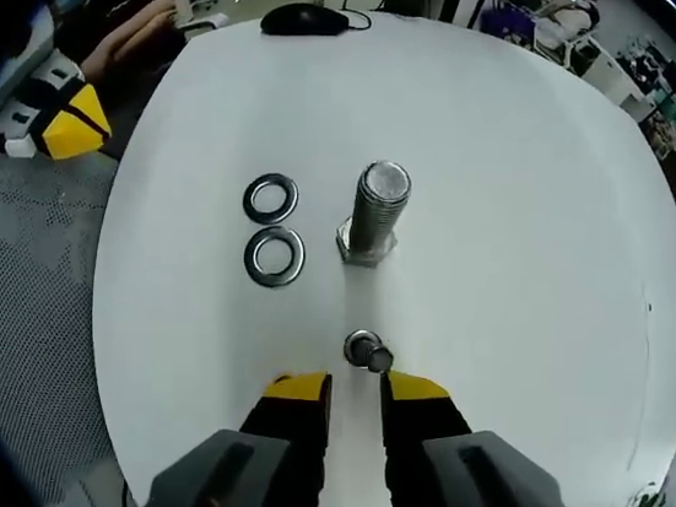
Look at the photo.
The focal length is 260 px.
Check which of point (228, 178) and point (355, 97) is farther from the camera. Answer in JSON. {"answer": "point (355, 97)"}
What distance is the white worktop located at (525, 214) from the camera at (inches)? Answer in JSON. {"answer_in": 6.3}
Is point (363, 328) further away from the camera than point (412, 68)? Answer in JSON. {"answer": false}
